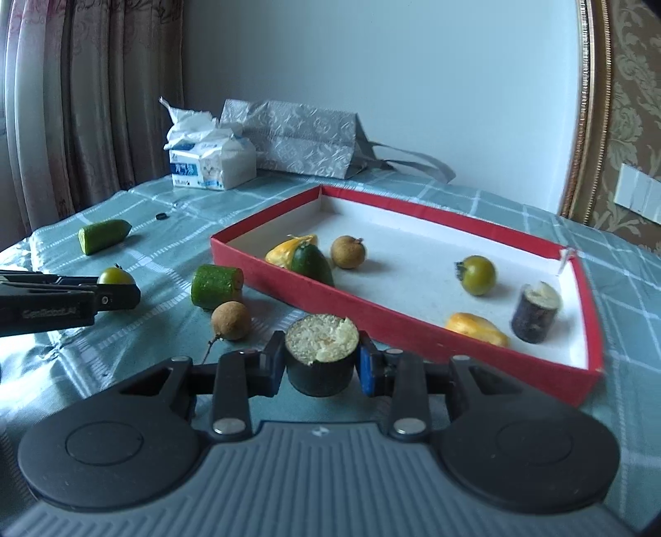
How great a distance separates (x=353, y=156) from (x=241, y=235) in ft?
0.977

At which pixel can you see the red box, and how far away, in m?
(372, 308), 0.183 m

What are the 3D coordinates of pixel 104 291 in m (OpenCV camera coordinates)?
(-0.140, 0.019, 0.165)

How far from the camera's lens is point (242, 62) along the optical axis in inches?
32.61

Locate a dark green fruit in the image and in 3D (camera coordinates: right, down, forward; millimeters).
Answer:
(312,264), at (-5, 1, 224)

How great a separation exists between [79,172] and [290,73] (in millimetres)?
701

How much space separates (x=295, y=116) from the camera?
1.651 feet

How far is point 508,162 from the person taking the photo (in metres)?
0.597

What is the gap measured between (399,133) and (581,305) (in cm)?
63.7

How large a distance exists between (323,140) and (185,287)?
36.8cm

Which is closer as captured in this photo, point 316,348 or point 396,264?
point 316,348

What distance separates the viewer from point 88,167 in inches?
26.65

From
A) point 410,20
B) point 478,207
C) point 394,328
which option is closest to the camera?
point 394,328

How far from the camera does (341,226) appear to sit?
35.2 cm

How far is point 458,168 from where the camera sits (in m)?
0.671

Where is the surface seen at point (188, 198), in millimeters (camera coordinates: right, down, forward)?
(-202, -101, 439)

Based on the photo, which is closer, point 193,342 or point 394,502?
point 394,502

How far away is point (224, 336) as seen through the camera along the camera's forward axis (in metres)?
0.191

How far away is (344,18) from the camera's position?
624mm
